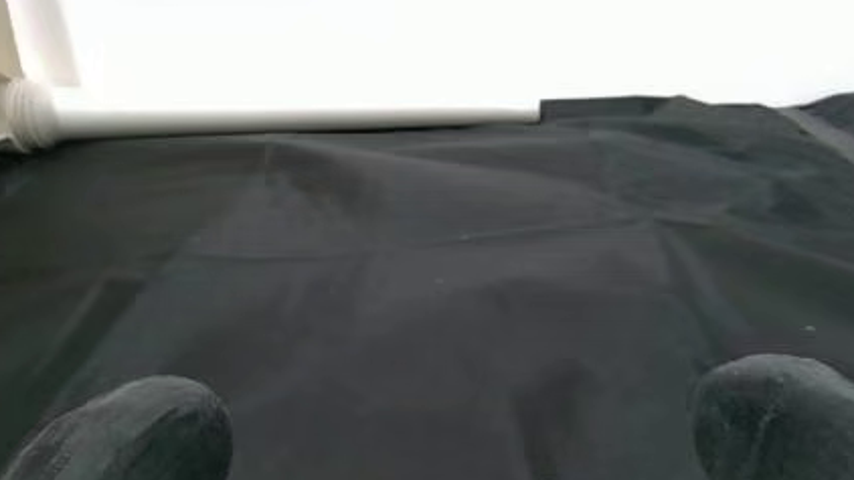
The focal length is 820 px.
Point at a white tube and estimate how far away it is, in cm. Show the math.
Position in the image: (45, 114)
Endpoints: (9, 115), (537, 115)
Span in the image = 537 - 9 = 528 px
Actual span ~ 38.5 cm
Distance from the camera = focal length * actual span / span in the image = 820 * 38.5 / 528 = 59.8 cm
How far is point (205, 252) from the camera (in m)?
0.348
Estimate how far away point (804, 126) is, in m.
0.520
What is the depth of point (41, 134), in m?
0.610
